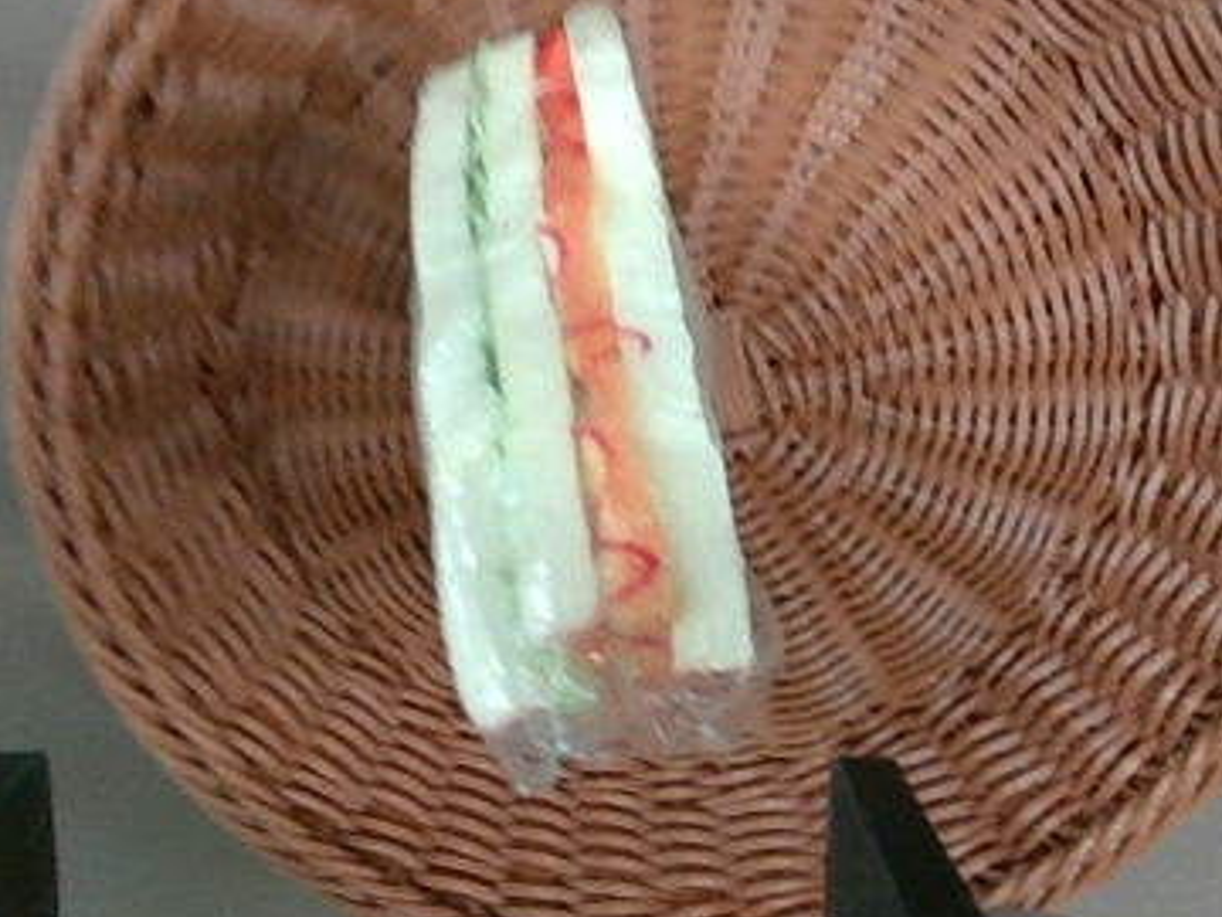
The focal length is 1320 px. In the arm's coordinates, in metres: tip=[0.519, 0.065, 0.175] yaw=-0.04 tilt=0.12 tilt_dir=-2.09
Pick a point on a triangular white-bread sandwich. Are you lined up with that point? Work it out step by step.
Triangular white-bread sandwich: at (588, 558)
Spot straight below the gripper: (489, 592)
Error right in the image ~ 0.017 m
Error up in the image ~ 0.006 m
Image right, in the arm's axes = (cos(yaw), sin(yaw)) = (cos(-0.04), sin(-0.04)) = (0.999, -0.040)
Image up, in the arm's axes = (-sin(yaw), cos(yaw)) = (0.040, 0.999)
Move = error right * image right + error up * image up = 0.017 * (0.999, -0.040) + 0.006 * (0.040, 0.999) = (0.017, 0.005) m
New position = tip + move = (0.519, 0.065) + (0.017, 0.005) = (0.536, 0.070) m
Distance to move = sqrt(0.017**2 + 0.005**2) = 0.018 m
Lined up (within 0.02 m)? 0.018 < 0.02, so yes
